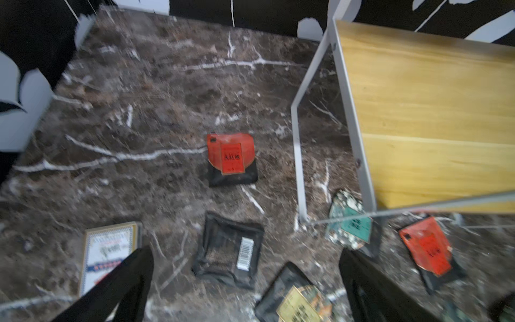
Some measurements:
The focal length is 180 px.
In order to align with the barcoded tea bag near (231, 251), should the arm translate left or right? Left.
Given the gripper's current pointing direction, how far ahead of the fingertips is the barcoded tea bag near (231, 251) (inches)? 4.2 in.
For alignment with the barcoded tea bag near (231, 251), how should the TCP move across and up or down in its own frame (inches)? 1.2 in left, 5.3 in down.
